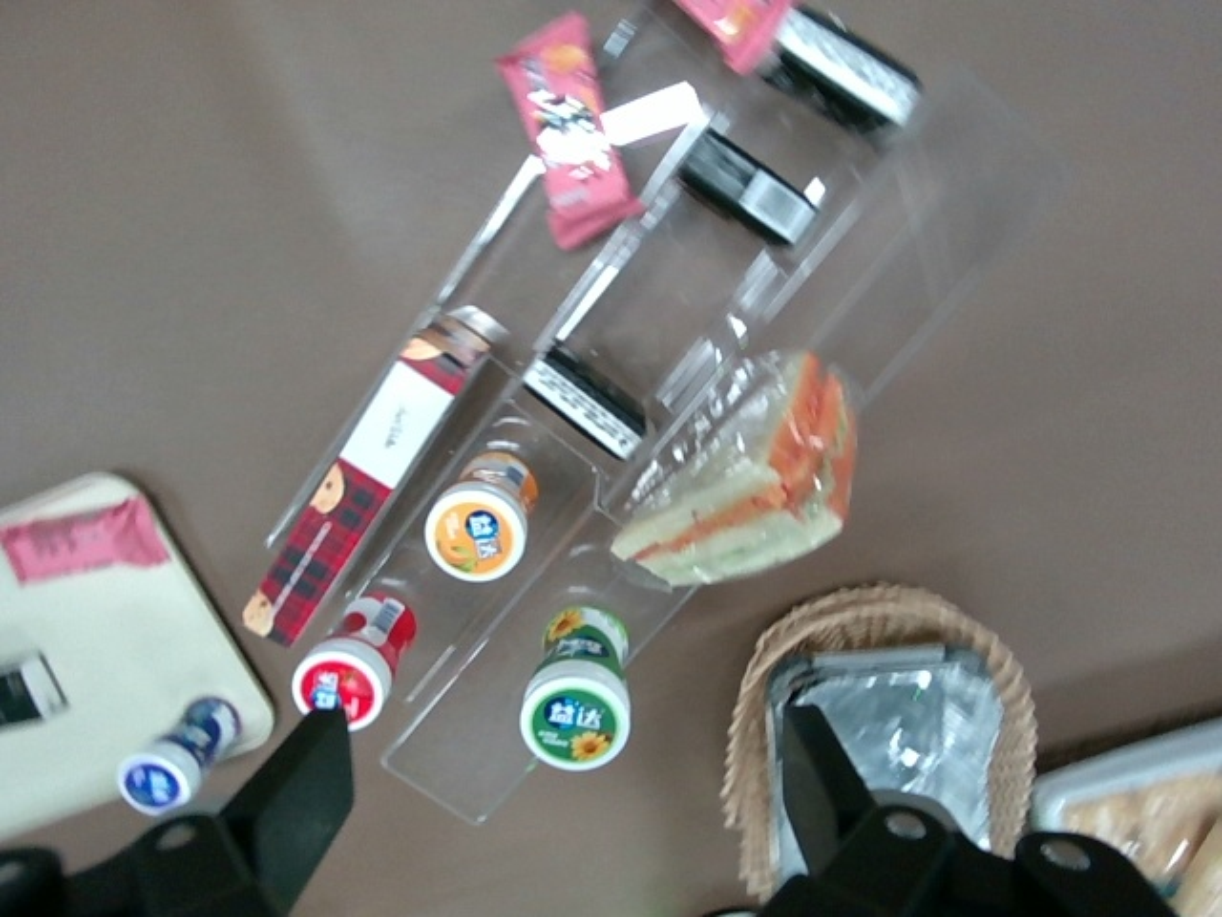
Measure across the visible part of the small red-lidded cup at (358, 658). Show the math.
Physical span: about 4.8 cm
Endpoints: (321, 642), (394, 674)
Apparent span = sqrt((394 - 321)^2 + (674 - 642)^2) = 80 px
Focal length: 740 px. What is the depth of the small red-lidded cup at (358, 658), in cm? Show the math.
Depth = focal length * physical span / apparent span = 740 * 4.8 / 80 = 44.4 cm
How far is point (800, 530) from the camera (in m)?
0.311
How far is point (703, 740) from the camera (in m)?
0.635
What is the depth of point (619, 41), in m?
0.490
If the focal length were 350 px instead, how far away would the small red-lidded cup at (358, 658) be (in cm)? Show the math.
Depth = focal length * physical span / apparent span = 350 * 4.8 / 80 = 21.0 cm
